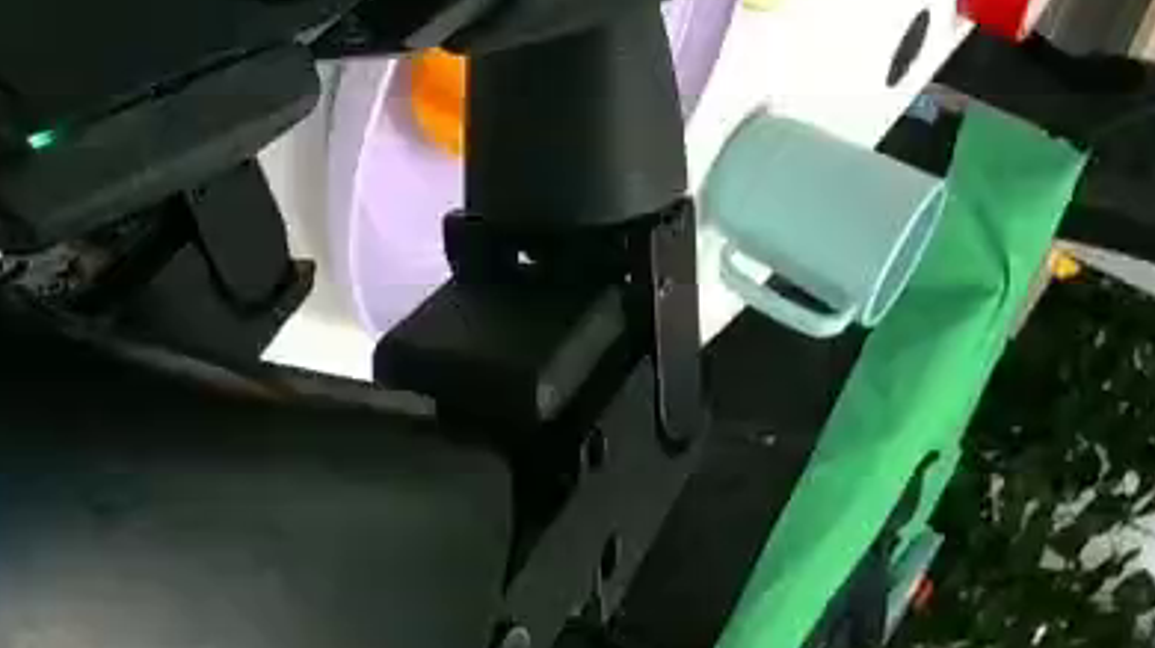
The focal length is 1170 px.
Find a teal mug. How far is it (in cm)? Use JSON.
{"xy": [798, 223], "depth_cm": 53.3}
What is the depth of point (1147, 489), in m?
4.159
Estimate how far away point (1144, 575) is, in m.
4.141
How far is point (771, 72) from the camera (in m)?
0.557
